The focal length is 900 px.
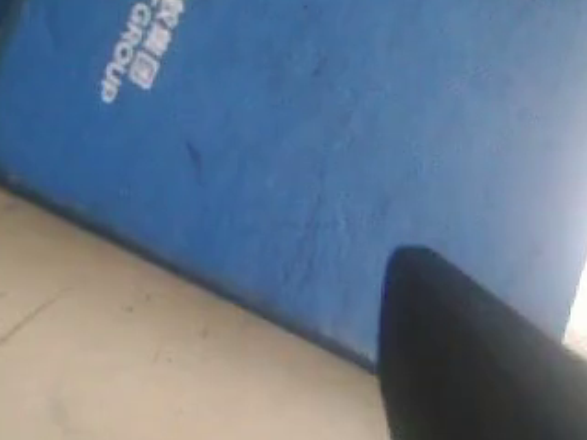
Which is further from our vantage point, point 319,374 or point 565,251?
point 565,251

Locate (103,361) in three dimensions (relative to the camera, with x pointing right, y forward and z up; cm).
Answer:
(-3.3, 15.8, -2.4)

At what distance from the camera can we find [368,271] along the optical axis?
184mm

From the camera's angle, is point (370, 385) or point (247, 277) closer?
point (247, 277)

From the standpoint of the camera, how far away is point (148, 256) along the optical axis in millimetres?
145

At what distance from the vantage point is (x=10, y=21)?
119 mm

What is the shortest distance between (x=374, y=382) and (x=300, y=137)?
0.076 meters

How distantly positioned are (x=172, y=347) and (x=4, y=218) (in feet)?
0.145

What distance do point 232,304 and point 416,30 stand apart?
0.066m

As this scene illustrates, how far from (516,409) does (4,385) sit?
0.085 meters

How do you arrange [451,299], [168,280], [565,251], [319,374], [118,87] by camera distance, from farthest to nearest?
[565,251] > [319,374] > [168,280] > [118,87] > [451,299]

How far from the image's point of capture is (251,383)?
0.186 meters

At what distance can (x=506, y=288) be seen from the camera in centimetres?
22.5

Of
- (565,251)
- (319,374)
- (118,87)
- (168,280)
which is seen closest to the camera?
(118,87)

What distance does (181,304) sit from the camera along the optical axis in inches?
6.67

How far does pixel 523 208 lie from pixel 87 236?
0.116 metres

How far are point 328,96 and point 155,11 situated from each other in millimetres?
43

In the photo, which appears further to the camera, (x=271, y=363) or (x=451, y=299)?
(x=271, y=363)

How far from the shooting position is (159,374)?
0.167 metres

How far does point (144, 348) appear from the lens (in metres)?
0.164

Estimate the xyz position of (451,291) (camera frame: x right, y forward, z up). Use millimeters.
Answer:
(18, 110, -8)

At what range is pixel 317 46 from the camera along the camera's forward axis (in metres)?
0.164

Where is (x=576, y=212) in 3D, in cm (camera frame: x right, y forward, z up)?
(7.2, 24.7, 0.3)
